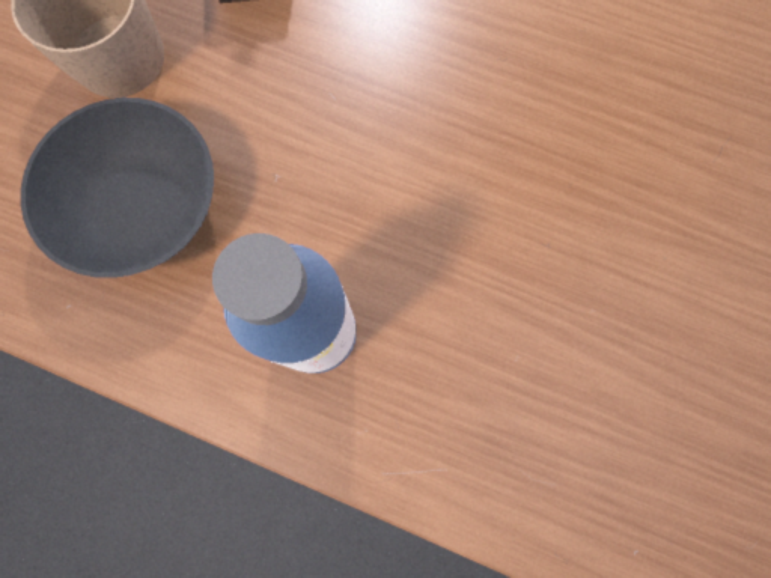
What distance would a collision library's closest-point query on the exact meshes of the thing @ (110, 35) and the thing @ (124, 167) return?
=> 1.9 centimeters
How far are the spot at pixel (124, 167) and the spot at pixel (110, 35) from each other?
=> 7.9 centimeters
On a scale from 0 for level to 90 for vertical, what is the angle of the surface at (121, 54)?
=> 86 deg
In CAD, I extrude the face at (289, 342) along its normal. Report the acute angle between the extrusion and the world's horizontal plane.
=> 22 deg
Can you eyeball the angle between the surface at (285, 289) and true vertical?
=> 90 deg
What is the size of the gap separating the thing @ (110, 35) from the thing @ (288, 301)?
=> 17.6 centimeters
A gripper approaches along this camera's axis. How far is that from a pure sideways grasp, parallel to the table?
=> 78 deg
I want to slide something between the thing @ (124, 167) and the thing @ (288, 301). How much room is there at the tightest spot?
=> 6.0 centimeters
